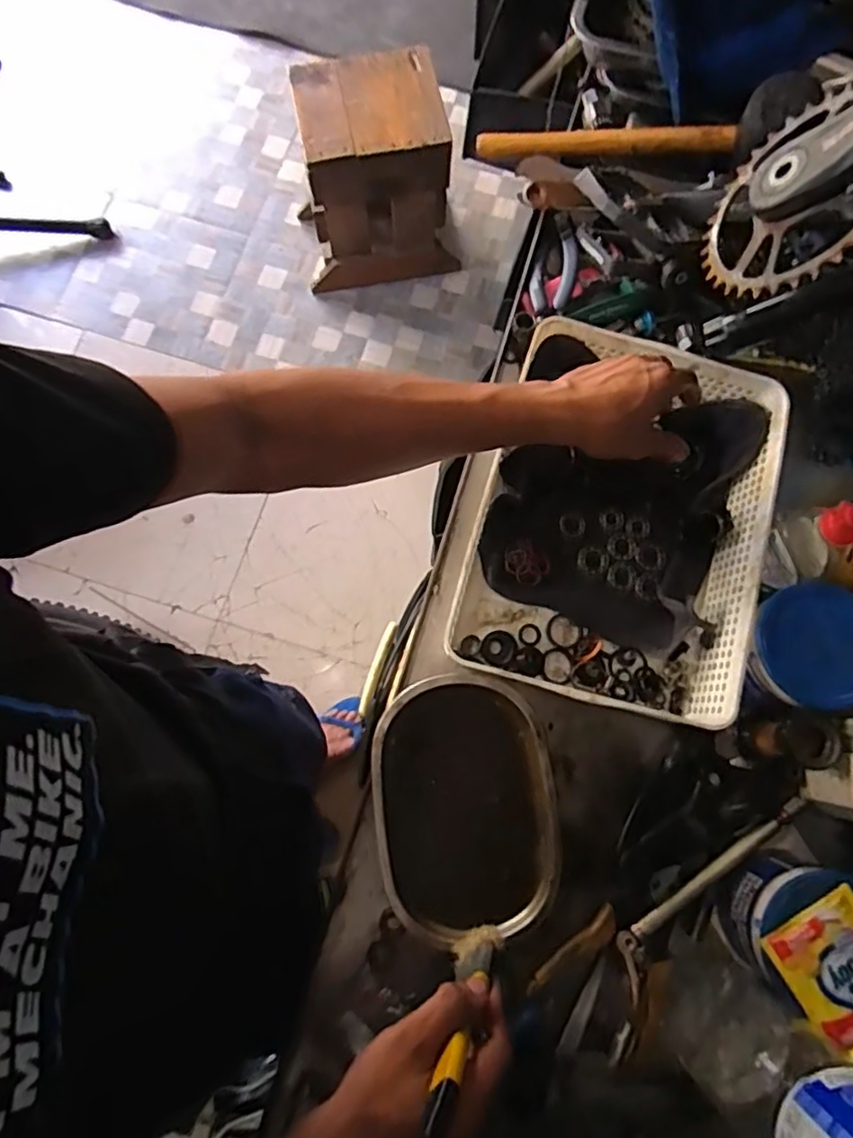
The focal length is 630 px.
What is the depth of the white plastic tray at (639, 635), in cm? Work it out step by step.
Opposite edges: (665, 348), (576, 701)
Actual size ≈ 33.8 cm
Size in pixels = √((665 − 576)² + (701 − 348)²) = 364 px
Distance from the camera = focal length × actual size ÷ size in pixels = 630 × 33.8 ÷ 364 = 58.5 cm
